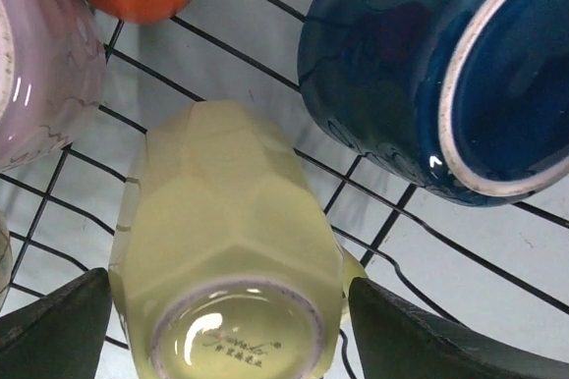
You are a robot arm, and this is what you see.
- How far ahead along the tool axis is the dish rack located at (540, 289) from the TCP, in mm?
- It's 70 mm.
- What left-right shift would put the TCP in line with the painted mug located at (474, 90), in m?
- Estimate: 0.070 m to the right.
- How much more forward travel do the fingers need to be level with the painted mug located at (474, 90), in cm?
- Close to 2.6 cm.
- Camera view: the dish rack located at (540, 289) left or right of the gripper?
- Right, judging by the image.
